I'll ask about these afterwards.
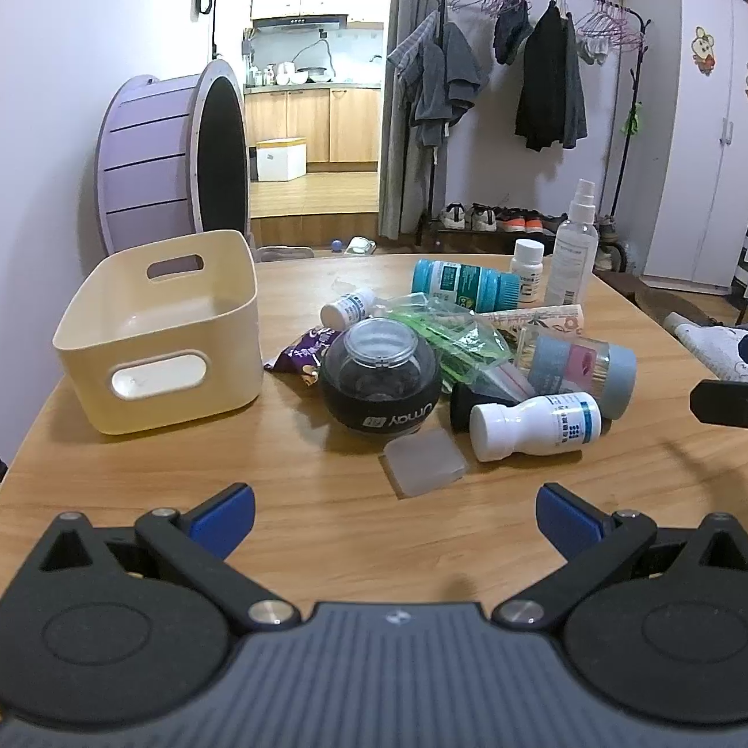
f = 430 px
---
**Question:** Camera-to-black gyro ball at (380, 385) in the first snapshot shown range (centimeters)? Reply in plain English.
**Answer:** I'd say 22.4 centimeters.

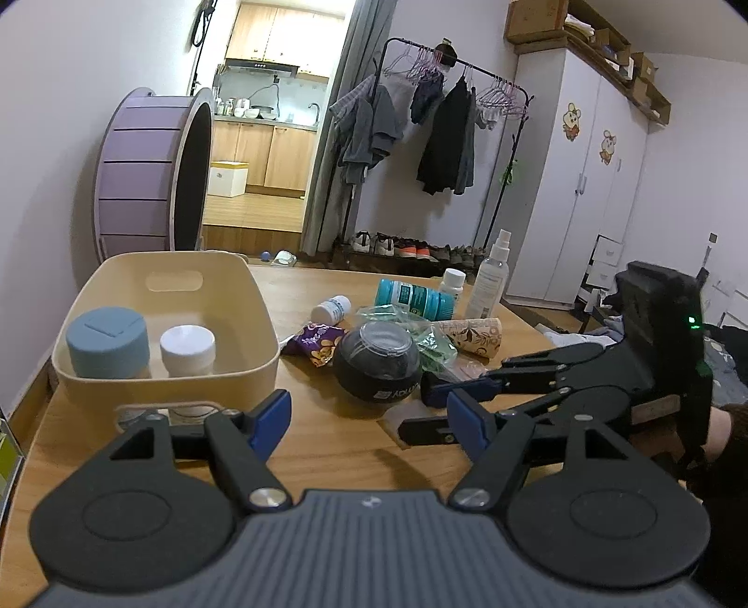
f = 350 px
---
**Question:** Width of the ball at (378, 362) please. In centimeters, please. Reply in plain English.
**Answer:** About 6.7 centimeters across.

